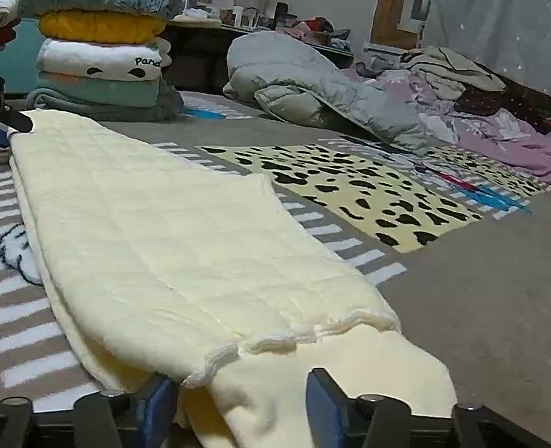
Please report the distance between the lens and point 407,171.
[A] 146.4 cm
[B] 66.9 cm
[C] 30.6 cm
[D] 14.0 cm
B
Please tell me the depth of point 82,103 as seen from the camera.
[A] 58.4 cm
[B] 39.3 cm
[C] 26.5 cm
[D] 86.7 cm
A
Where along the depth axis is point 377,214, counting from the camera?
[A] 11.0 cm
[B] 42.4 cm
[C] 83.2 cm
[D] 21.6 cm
B
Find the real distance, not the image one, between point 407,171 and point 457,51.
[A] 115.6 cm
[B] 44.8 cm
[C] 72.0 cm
A
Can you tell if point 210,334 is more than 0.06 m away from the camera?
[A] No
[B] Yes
B
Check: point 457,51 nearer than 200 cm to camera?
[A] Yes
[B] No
A
